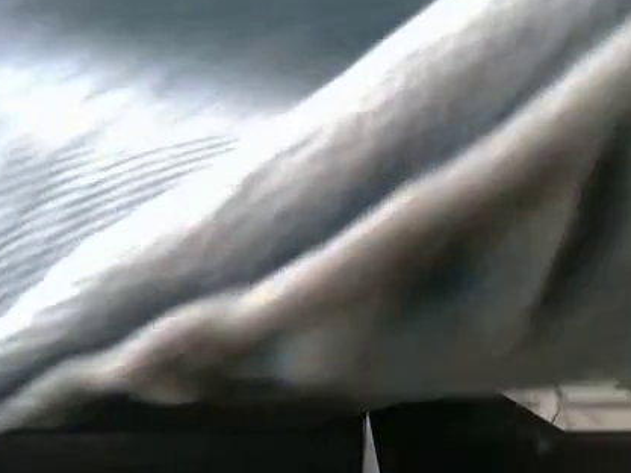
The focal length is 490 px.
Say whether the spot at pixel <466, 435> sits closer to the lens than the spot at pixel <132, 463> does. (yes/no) no
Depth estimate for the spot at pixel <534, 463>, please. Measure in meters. ~0.040 m
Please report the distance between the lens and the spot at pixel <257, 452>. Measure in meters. ~0.035 m
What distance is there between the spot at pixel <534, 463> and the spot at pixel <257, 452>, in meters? ~0.023 m
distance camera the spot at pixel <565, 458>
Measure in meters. ~0.036 m
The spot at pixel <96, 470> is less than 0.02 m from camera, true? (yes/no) no
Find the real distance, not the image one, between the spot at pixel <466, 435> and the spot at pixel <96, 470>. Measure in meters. ~0.039 m
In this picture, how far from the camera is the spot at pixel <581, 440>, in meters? ~0.034 m
